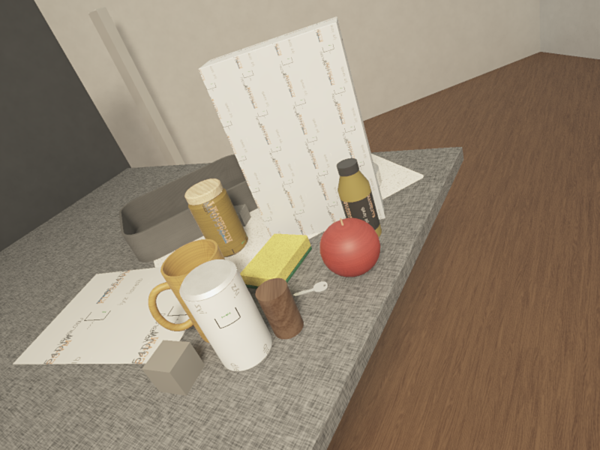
Q: Determine whether the can located at 226,314 or the bottle located at 356,194 is closer to the camera.
A. the bottle
B. the can
A: B
Q: Camera-to-block located at 174,367 range?
A. 0.467 m
B. 0.965 m
A: A
Q: Where along the depth axis is pixel 532,245, counting from the camera?
A. 1.574 m
B. 2.369 m
A: A
Q: In this picture, how far from the camera is pixel 224,376?
A. 2.286 m
B. 0.226 m
C. 0.488 m
D. 1.057 m
A: C
Q: In terms of depth, which comes first from the camera: pixel 345,167 or pixel 260,232?
A. pixel 345,167
B. pixel 260,232
A: A
Q: Estimate the true distance between the can located at 226,314 and pixel 76,314.
A. 0.114 m
B. 0.411 m
C. 0.268 m
D. 0.175 m
A: B
Q: What is the depth value of pixel 575,400?
A. 1.071 m
B. 0.494 m
C. 2.323 m
A: A
Q: For the log: distance between pixel 345,167 and the block located at 174,367?
A. 0.172 m
B. 0.328 m
C. 0.627 m
D. 0.090 m
A: B
